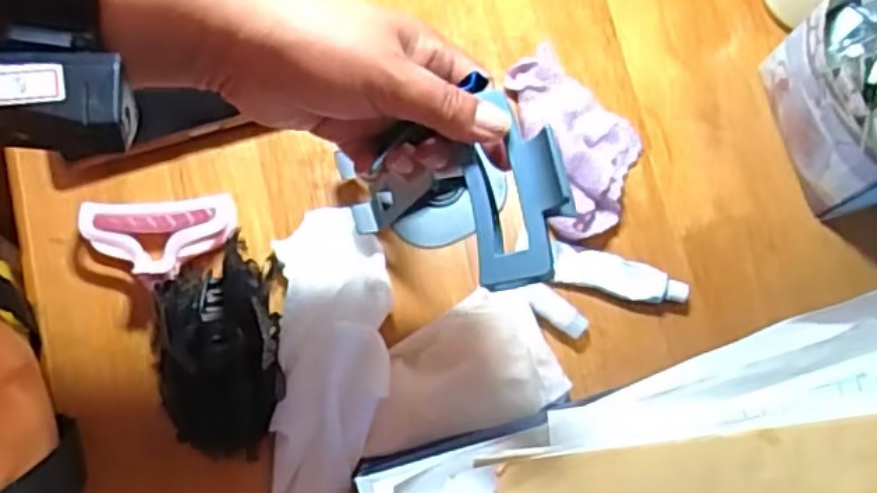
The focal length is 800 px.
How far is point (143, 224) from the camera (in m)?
0.49
